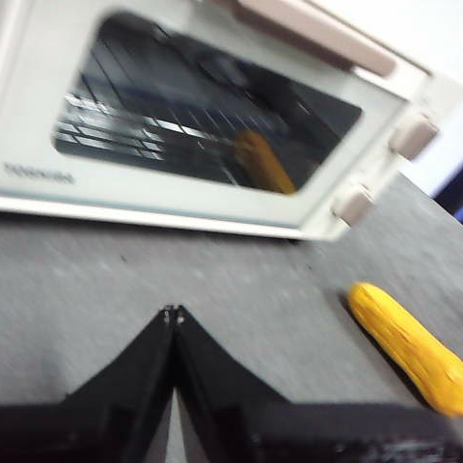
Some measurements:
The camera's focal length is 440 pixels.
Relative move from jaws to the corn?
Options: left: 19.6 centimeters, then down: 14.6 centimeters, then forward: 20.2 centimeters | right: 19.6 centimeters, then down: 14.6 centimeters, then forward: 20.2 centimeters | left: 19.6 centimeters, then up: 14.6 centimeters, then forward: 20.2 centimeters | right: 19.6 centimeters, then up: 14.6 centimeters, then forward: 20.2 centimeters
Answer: right: 19.6 centimeters, then down: 14.6 centimeters, then forward: 20.2 centimeters
